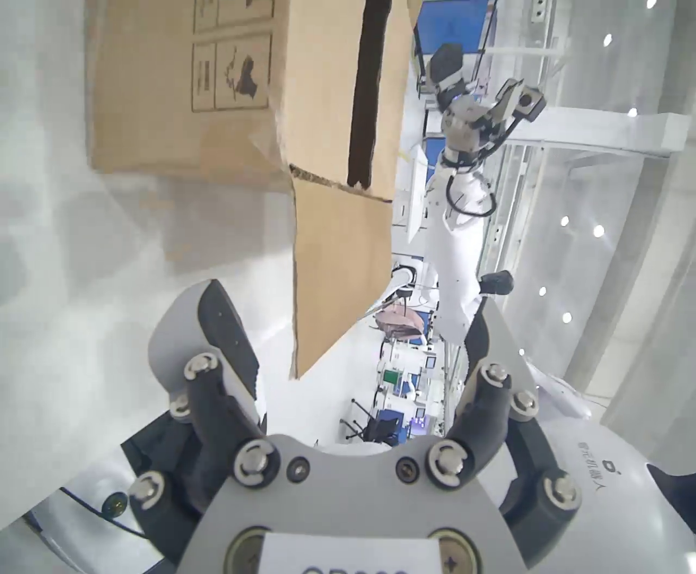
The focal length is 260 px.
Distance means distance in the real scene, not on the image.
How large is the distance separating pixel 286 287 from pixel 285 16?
40.4 centimetres

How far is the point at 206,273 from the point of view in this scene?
11.18 inches

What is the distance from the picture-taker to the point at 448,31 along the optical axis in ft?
11.36

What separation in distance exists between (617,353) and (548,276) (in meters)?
2.46

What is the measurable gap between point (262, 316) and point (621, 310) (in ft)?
27.73

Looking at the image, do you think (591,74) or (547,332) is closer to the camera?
(591,74)

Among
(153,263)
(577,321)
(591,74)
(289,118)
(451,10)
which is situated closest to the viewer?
(289,118)

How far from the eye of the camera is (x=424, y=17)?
3.24m

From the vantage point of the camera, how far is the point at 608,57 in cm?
500.5

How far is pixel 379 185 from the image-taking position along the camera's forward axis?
307 mm

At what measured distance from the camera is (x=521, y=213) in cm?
715.5

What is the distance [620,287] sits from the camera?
5.96m

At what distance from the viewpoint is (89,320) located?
0.18 metres

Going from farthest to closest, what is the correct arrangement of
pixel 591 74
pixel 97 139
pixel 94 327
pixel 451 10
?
pixel 591 74 > pixel 451 10 > pixel 94 327 > pixel 97 139

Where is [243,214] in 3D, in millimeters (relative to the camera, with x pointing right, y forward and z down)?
(-142, 326, -93)

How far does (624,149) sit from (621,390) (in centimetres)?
540.2

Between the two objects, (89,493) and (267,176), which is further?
(89,493)

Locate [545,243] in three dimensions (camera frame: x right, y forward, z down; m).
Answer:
(5.222, 7.002, -1.191)

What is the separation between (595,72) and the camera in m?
5.20

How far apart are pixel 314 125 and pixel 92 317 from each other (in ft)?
0.69

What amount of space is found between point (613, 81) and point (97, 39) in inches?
358.19

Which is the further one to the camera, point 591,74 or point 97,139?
point 591,74

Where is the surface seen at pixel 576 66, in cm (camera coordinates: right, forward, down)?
(504.7, 529.9, -506.1)
